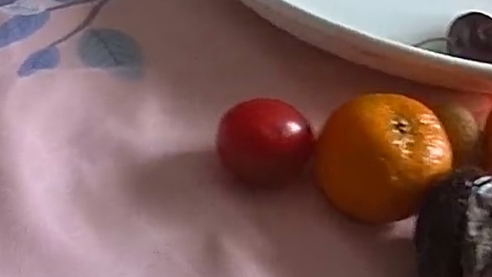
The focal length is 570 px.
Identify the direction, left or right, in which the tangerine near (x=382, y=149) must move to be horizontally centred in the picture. Left
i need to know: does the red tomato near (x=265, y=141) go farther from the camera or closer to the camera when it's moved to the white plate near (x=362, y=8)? Farther
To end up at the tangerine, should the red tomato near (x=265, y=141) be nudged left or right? Right
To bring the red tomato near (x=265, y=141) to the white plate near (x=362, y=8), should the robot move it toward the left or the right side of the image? Right
